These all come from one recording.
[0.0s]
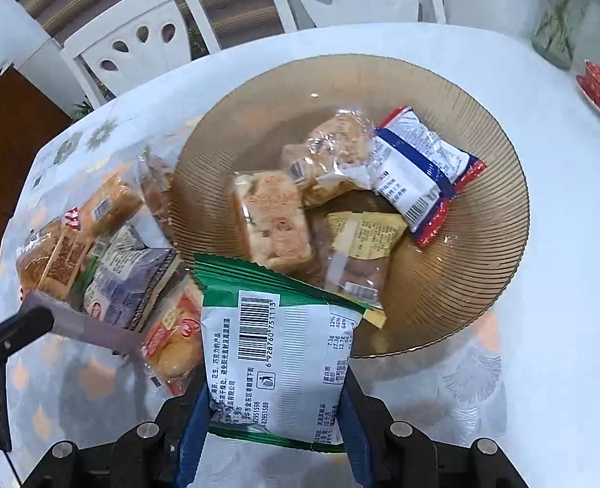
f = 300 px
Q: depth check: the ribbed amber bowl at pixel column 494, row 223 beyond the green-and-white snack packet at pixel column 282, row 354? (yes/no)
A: Yes.
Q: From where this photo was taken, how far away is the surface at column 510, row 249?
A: 161 mm.
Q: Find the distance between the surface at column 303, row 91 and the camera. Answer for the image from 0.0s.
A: 274 mm.
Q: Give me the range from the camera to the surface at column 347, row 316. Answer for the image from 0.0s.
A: 99 mm.
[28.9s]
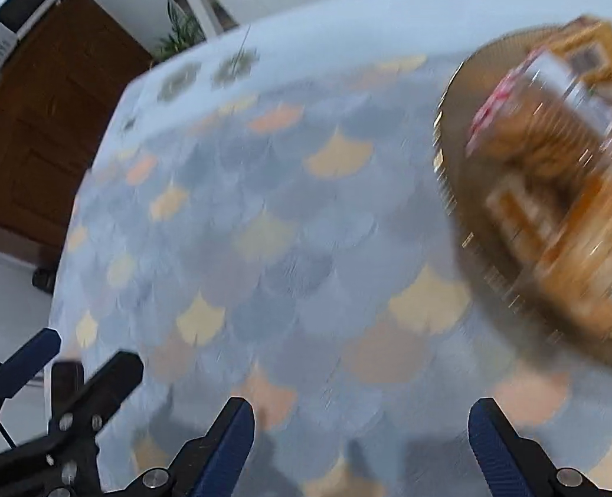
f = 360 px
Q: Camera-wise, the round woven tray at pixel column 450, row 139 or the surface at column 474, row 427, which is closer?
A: The surface at column 474, row 427.
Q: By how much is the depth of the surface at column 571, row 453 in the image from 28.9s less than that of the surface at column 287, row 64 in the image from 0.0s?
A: 98 mm.
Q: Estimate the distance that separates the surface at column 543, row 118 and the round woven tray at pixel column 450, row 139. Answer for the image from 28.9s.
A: 66 mm.
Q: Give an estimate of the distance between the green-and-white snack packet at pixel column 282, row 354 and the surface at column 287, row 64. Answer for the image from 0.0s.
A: 268 mm.
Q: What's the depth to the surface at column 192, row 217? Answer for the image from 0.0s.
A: 225 mm.
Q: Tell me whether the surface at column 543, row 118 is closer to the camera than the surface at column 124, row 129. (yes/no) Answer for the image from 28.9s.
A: Yes.
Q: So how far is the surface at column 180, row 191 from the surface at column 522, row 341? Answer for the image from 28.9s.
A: 355 mm.
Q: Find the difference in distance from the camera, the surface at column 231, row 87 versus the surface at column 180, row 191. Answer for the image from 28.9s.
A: 62 mm.
